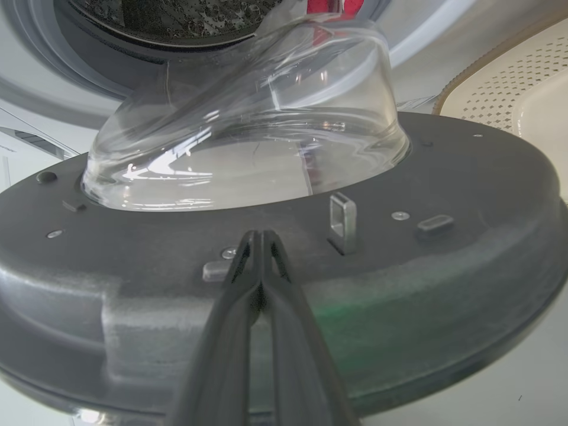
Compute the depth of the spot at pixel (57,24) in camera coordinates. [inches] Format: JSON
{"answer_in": 9.4}
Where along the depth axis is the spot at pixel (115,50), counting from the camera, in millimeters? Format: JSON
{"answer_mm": 323}
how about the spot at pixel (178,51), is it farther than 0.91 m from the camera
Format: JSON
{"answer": false}
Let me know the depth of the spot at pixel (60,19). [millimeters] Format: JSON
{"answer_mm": 243}
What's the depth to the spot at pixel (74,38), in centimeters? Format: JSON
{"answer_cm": 26.3}
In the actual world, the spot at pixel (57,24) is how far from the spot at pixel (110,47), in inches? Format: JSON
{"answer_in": 3.2}
